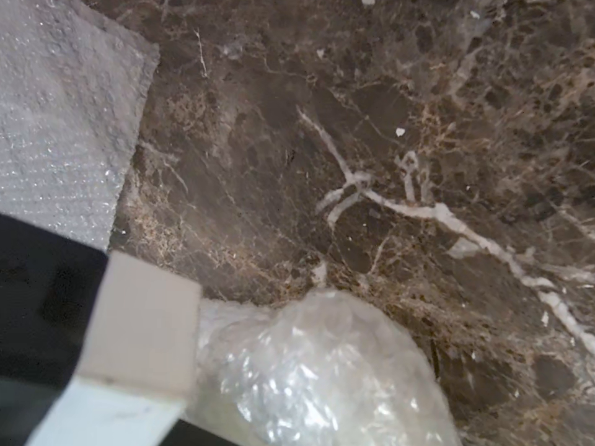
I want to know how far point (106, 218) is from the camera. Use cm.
30.4 cm
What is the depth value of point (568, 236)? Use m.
0.141 m
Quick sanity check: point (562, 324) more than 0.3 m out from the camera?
no
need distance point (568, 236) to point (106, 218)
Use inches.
10.9 in
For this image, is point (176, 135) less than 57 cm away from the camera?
yes
